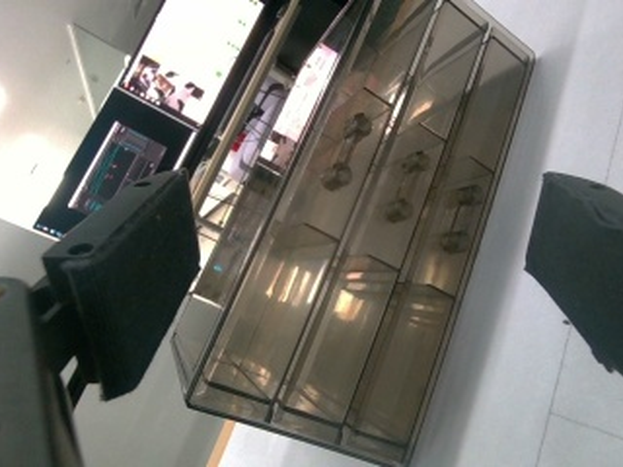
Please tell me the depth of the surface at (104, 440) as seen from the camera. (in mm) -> 1368 millimeters
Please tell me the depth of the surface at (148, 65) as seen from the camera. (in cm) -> 144.1 centimeters
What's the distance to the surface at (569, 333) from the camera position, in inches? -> 5.7 inches
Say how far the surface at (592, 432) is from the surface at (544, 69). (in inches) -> 7.4 inches
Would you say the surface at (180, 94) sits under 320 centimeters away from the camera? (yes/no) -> Yes
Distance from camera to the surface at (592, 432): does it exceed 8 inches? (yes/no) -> No
